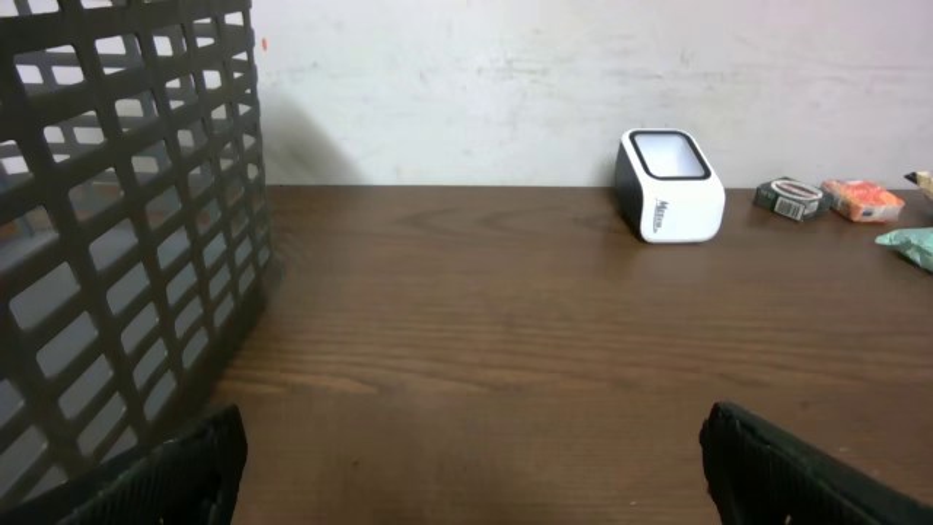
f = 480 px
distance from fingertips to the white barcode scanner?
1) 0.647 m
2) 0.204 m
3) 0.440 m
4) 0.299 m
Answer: 3
